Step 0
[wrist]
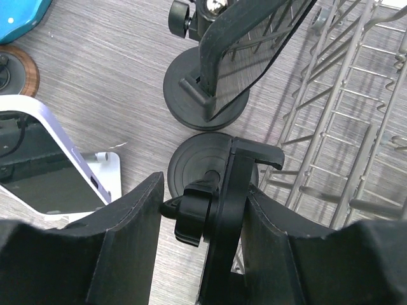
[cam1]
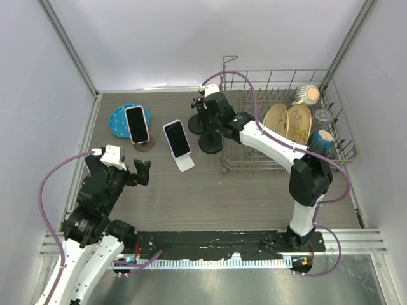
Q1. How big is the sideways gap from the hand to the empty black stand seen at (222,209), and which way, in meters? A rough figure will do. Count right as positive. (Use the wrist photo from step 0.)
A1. 0.01

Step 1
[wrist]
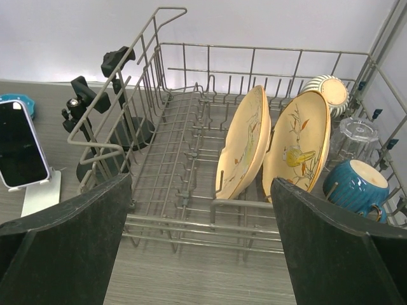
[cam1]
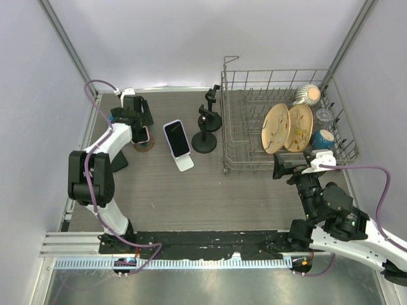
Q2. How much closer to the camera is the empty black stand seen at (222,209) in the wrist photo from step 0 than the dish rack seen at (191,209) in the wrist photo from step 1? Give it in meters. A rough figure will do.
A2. 0.37

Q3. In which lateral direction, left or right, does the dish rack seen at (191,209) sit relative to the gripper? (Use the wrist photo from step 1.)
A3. left

